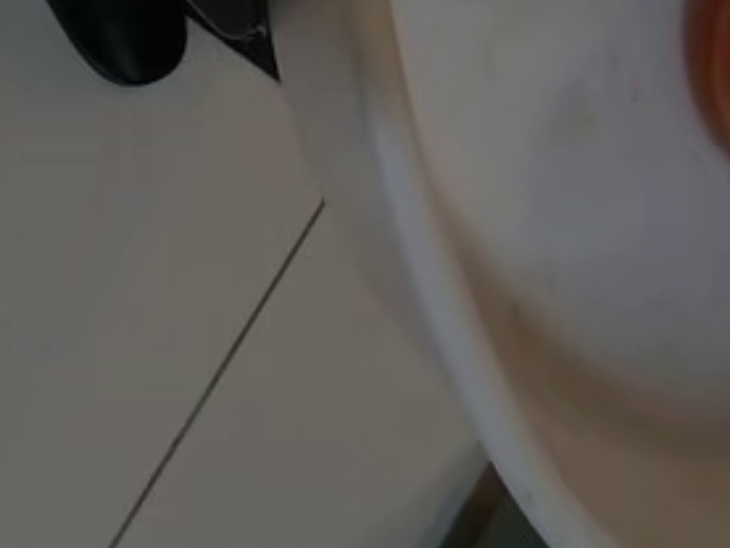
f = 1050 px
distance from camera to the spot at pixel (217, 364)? 61.9 cm
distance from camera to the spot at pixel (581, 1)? 13.3 cm
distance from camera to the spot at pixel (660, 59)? 13.8 cm
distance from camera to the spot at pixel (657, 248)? 13.9 cm
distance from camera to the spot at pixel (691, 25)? 14.0 cm
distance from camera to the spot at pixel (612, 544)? 8.8 cm
